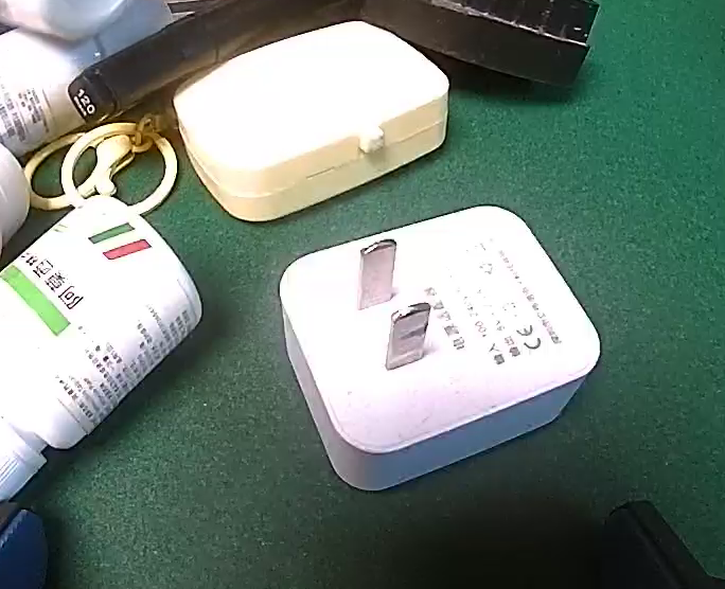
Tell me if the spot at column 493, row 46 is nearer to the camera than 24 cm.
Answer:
Yes
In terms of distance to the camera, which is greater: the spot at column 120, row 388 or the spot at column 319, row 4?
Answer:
The spot at column 319, row 4
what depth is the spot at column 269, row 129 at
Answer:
13.6 cm
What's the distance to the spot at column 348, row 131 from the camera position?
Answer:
13.6 cm
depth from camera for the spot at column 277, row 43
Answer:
15.9 cm
